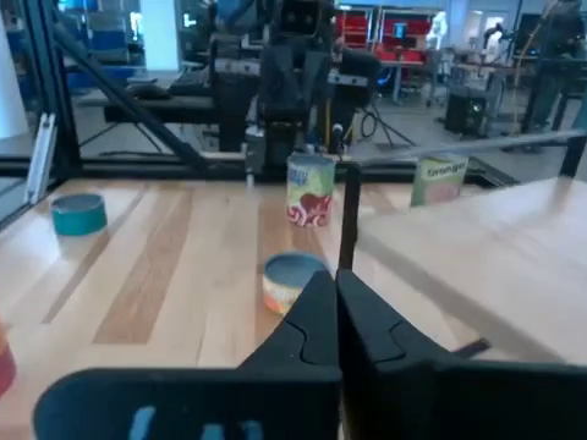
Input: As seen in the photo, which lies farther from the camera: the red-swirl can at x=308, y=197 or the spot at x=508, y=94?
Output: spot at x=508, y=94
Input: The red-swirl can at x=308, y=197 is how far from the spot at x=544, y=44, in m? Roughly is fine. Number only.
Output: 4.31
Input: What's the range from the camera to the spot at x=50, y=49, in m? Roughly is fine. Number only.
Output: 0.59
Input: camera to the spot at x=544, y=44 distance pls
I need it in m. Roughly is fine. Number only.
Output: 3.75
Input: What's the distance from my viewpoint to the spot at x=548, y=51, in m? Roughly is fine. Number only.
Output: 3.74
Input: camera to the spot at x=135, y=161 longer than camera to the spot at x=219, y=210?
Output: yes
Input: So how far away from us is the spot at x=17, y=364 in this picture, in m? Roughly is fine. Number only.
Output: 0.30
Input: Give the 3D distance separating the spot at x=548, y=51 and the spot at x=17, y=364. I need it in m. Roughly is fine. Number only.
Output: 4.64
